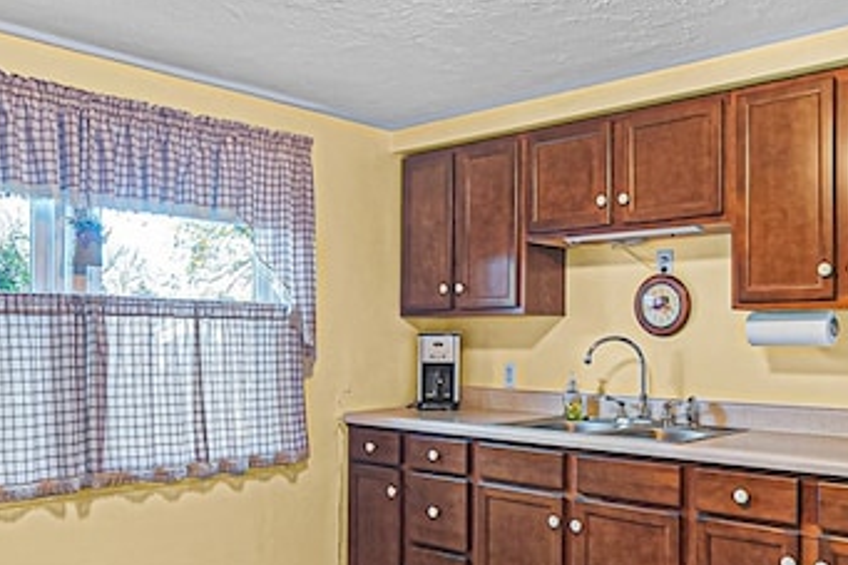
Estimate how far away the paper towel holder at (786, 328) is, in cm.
285.2
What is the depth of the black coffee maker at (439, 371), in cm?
398.2
